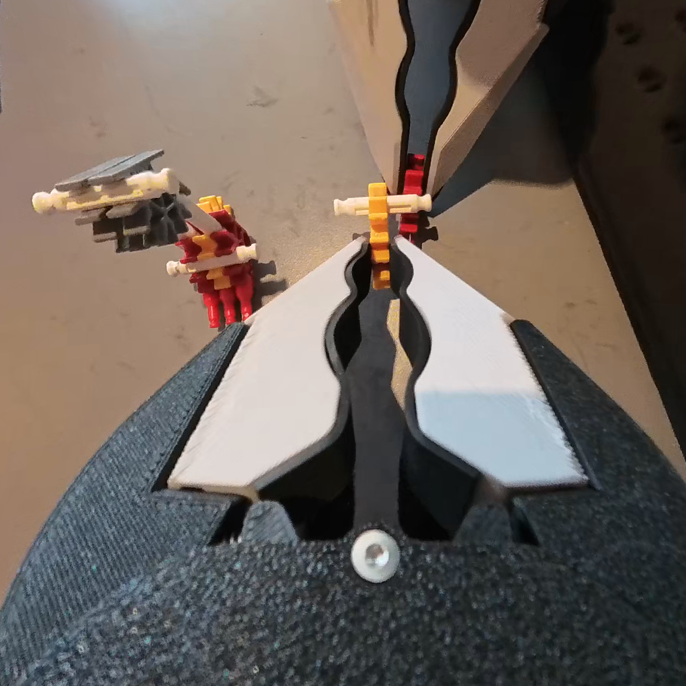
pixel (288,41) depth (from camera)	7.0 in
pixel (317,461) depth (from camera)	2.8 in
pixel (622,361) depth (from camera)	5.6 in
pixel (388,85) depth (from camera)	4.7 in
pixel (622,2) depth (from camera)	5.3 in
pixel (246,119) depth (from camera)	7.0 in
